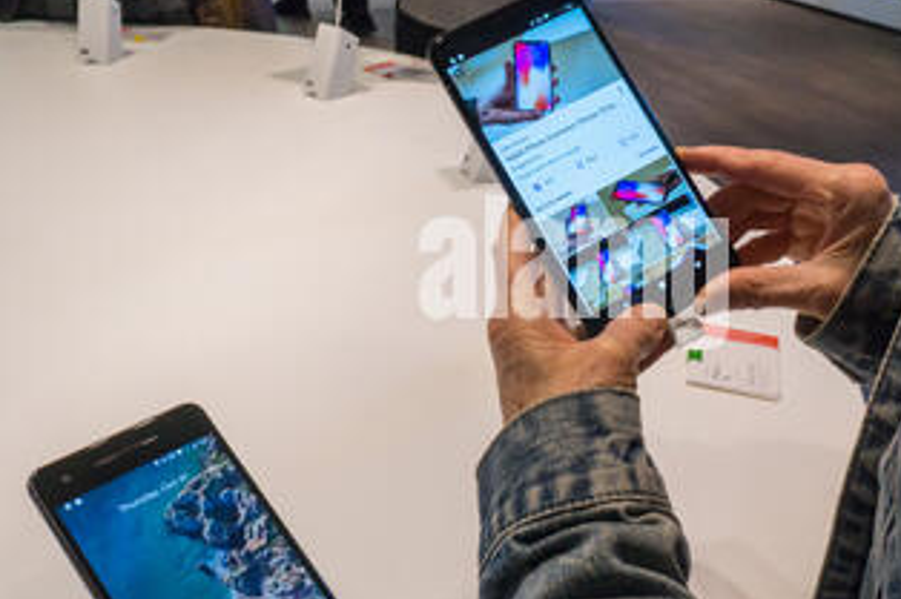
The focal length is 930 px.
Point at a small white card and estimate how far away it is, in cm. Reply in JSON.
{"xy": [736, 362], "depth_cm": 53.6}
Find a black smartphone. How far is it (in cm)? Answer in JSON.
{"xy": [202, 571], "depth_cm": 36.3}
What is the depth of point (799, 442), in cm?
48.3
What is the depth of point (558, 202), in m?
0.48
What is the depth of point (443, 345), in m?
0.53
